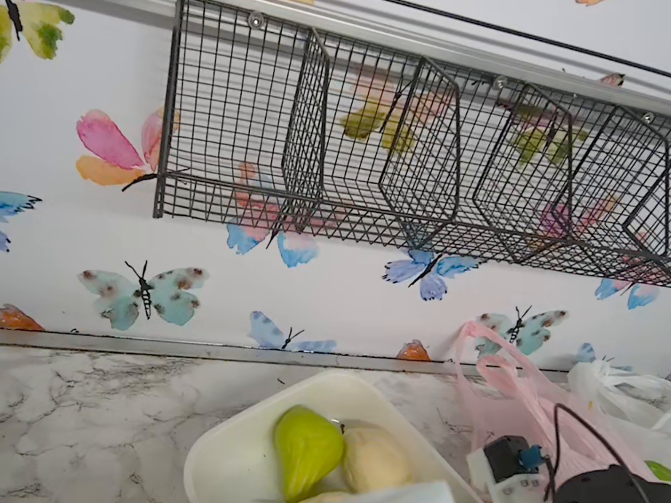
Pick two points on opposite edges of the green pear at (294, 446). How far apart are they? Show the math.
Actual size ≈ 6.8 cm
Edge pixels: (275, 426), (324, 477)
Apparent size = √((324 - 275)² + (477 - 426)²) = 71 px
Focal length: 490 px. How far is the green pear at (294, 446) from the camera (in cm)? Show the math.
Distance = focal length · actual size / apparent size = 490 · 6.8 / 71 = 46.9 cm
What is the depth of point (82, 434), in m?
0.516
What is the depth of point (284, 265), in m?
0.613
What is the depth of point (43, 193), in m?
0.507
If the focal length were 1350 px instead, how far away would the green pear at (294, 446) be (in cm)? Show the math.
Distance = focal length · actual size / apparent size = 1350 · 6.8 / 71 = 129.3 cm
